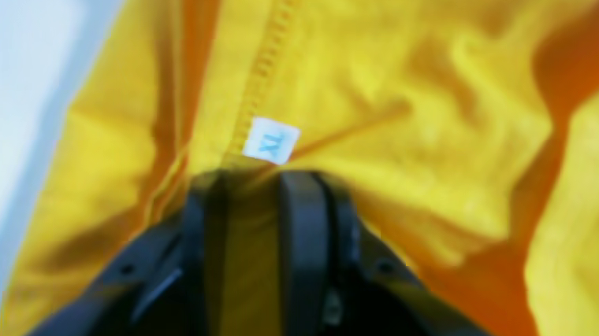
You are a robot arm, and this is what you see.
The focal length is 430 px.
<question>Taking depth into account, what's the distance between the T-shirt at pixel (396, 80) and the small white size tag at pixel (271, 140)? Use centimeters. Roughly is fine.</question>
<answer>4cm.</answer>
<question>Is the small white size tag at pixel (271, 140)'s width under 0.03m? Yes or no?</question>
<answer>Yes.</answer>
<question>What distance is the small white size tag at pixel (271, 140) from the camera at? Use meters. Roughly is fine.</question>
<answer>0.11m.</answer>
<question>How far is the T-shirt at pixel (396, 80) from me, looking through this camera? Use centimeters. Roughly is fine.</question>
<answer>12cm.</answer>
